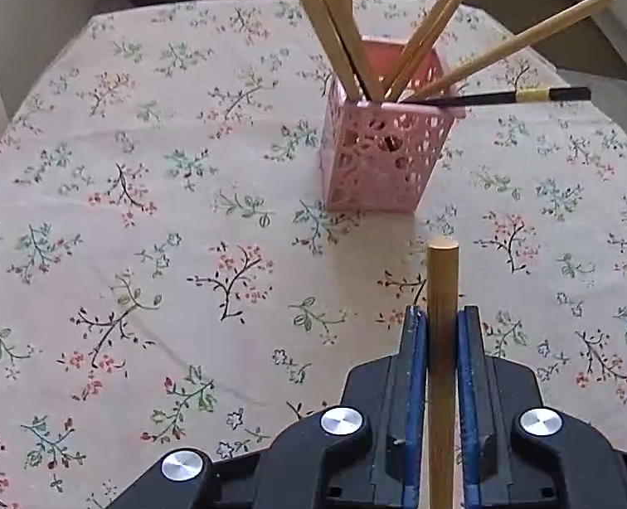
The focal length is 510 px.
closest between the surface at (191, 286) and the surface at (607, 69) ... the surface at (191, 286)
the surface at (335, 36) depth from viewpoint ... 201 mm
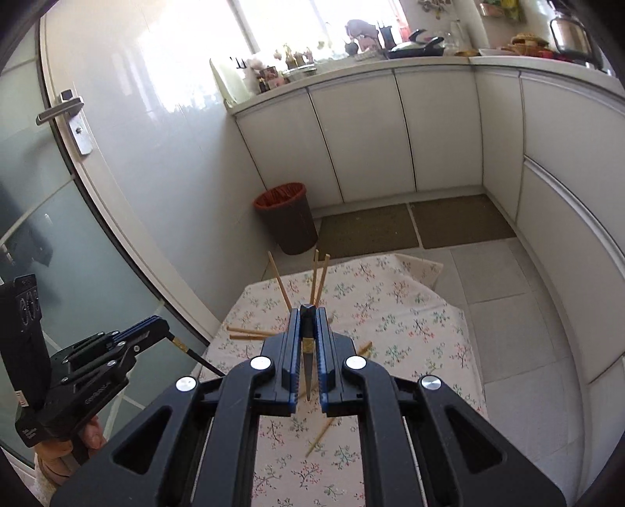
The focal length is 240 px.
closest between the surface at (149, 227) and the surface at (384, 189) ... the surface at (149, 227)
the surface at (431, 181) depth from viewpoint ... 1109 mm
